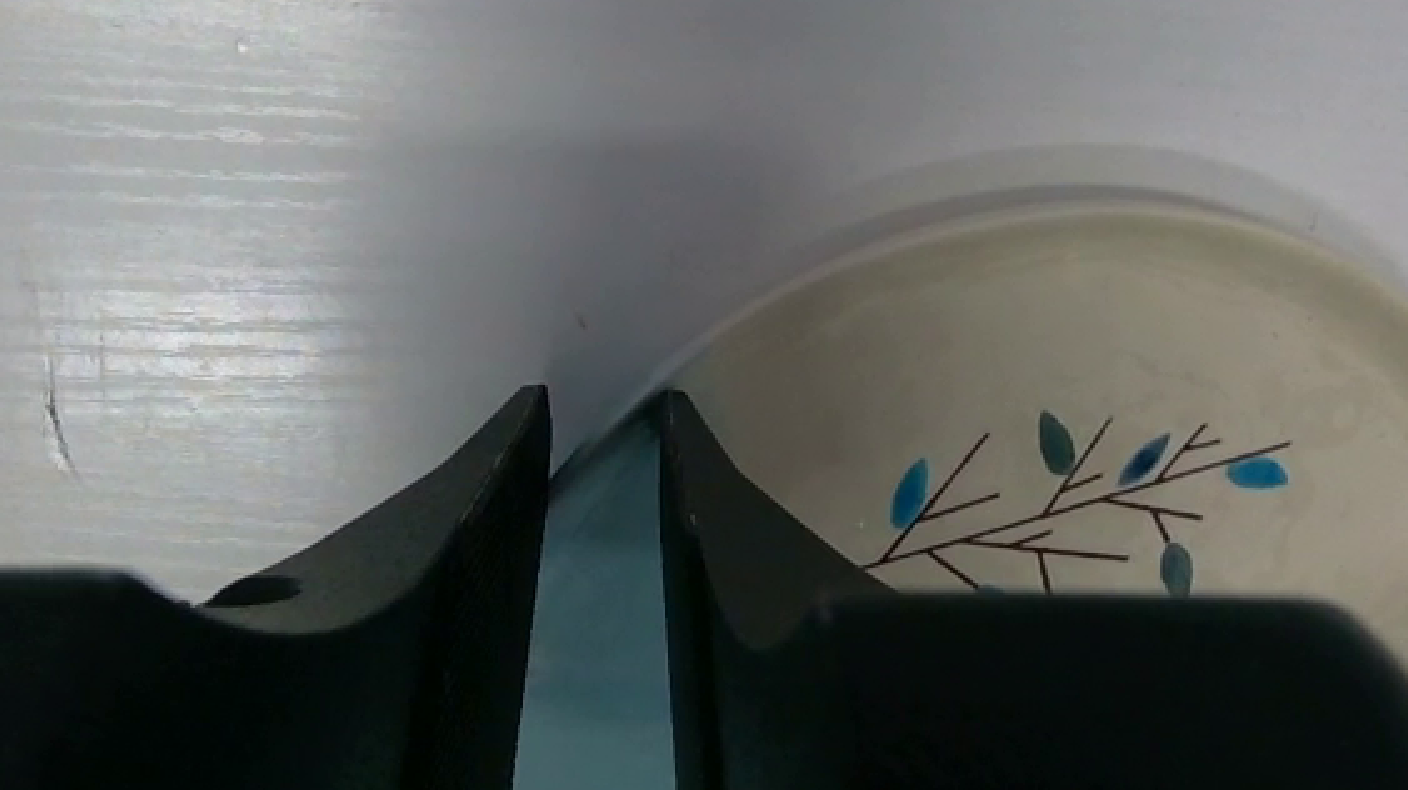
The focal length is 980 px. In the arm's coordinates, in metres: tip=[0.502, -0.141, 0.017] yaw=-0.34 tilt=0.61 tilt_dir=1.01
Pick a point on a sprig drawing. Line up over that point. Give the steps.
Sprig drawing: pixel (1149, 468)
Where the gripper would land: (591, 382)
Error right in the picture ≈ 0.102 m
Error up in the picture ≈ -0.021 m
Picture right, in the arm's axes = (cos(yaw), sin(yaw)) = (cos(-0.34), sin(-0.34)) = (0.943, -0.333)
Picture up, in the arm's axes = (-sin(yaw), cos(yaw)) = (0.333, 0.943)
Move = error right × picture right + error up × picture up = 0.102 × (0.943, -0.333) + (-0.021) × (0.333, 0.943) = (0.089, -0.054) m
Goal = tip + move = (0.502, -0.141) + (0.089, -0.054) = (0.591, -0.195) m
Distance to move = √(0.089² + (-0.054)²) = 0.104 m
Already lined up (within 0.02 m)? 0.104 ≥ 0.02, so no
